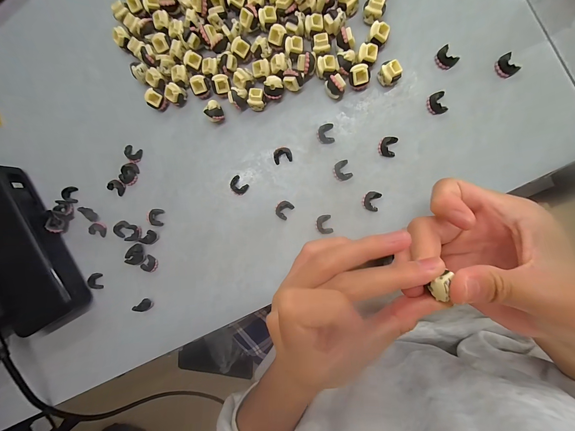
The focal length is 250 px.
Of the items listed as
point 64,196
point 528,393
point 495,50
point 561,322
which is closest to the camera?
point 561,322

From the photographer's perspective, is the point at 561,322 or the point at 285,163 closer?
the point at 561,322

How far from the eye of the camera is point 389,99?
201 millimetres

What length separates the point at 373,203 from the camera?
208mm

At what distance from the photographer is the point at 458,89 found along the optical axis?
7.56 inches

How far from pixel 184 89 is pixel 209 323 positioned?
0.217 m

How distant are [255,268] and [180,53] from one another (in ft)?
0.651

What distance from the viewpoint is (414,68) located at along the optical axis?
197 mm

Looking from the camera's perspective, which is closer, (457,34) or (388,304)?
(388,304)

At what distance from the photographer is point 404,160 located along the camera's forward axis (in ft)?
0.662

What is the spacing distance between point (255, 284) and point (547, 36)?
298 mm

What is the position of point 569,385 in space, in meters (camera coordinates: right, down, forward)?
(0.240, 0.145, 0.211)

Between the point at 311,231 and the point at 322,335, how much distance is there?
103 millimetres

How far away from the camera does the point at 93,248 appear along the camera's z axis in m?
0.248

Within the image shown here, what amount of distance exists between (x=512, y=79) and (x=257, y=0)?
207 millimetres

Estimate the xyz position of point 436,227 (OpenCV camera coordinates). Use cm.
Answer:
(9.3, 0.7, 15.6)

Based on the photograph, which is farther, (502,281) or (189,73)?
(189,73)

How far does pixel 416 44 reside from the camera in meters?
0.196

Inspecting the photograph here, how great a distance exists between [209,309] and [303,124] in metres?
0.191

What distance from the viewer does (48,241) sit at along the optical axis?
0.236 metres

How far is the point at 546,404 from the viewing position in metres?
0.161

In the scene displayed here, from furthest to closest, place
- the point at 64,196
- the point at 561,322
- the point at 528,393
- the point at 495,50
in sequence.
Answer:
the point at 64,196
the point at 495,50
the point at 528,393
the point at 561,322

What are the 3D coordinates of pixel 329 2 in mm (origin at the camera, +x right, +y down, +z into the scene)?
(32, -165, 191)
